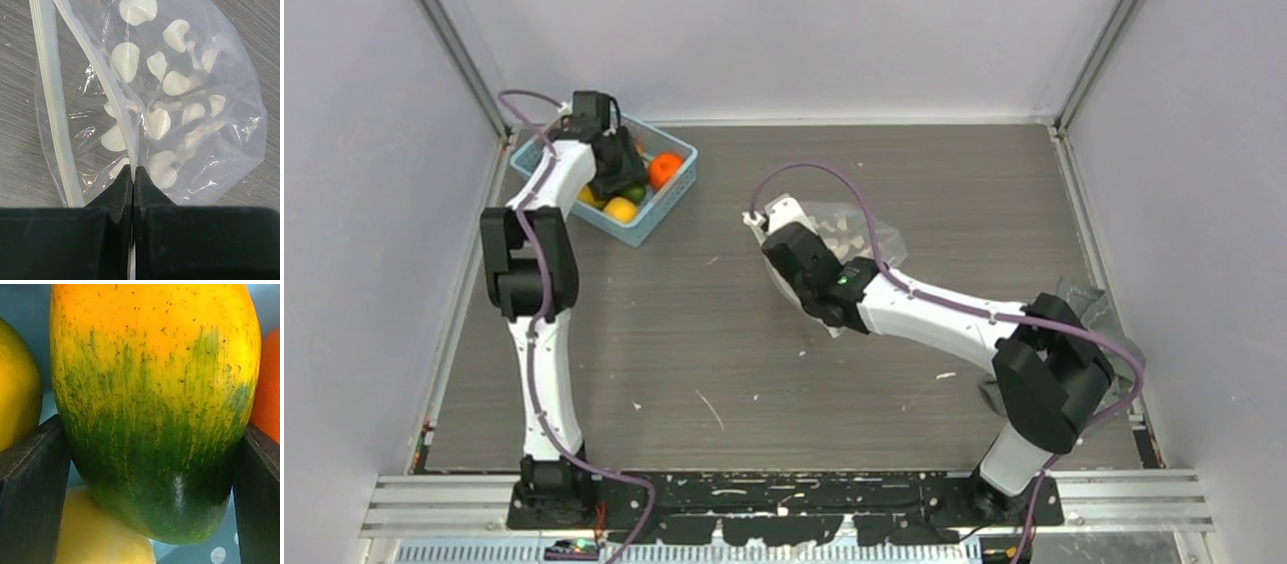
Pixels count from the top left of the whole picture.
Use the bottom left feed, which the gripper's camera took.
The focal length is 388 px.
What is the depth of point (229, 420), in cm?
10.7
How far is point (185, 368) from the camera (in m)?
0.10
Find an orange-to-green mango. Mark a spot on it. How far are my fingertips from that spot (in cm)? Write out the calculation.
Where the fingertips would meet: at (147, 424), depth ≈ 14.9 cm
Orange-to-green mango: at (153, 338), depth ≈ 9.4 cm
Ahead = object depth - fingertip depth = 9.4 - 14.9 = -5.5 cm
Right of the fingertips ≈ 0.2 cm
Down from the fingertips ≈ -2.7 cm
Total distance = √(ahead² + right² + down²) = √((-5.5)² + 0.2² + (-2.7)²) = 6.1 cm
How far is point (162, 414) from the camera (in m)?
0.10
